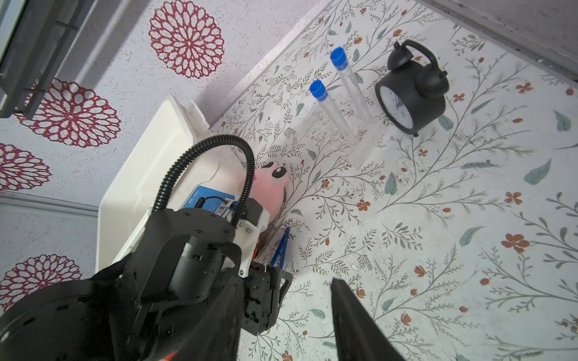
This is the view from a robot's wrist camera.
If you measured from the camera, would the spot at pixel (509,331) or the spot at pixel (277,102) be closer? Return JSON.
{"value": "spot at pixel (509,331)"}
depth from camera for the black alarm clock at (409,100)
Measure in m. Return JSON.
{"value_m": 0.245}
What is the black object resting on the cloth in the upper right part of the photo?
It is an alarm clock with bells on top.
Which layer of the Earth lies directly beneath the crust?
The mantle lies directly beneath the Earth's crust.
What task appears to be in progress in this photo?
Handling small objects on a table.
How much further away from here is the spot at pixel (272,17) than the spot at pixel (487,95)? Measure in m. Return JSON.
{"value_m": 0.264}
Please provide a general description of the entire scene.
A black robotic gripper is positioned over a table covered with a pale cloth printed with leaves and flowers. Two clear tubes with blue caps and a black alarm clock rest on the cloth, while a white container and a pink object are visible on the left. A lighter surface with round red patterns appears at the upper left.
